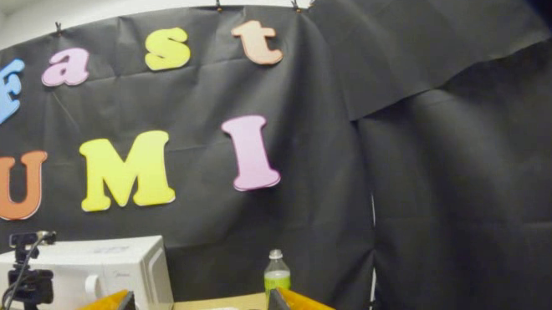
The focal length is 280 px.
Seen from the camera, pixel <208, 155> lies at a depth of 964 millimetres.
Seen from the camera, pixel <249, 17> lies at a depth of 1175 millimetres.
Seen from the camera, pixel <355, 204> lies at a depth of 1066 millimetres.
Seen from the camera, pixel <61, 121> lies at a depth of 817 millimetres.
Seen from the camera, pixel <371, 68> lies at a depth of 946 millimetres.
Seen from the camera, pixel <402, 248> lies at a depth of 875 millimetres.
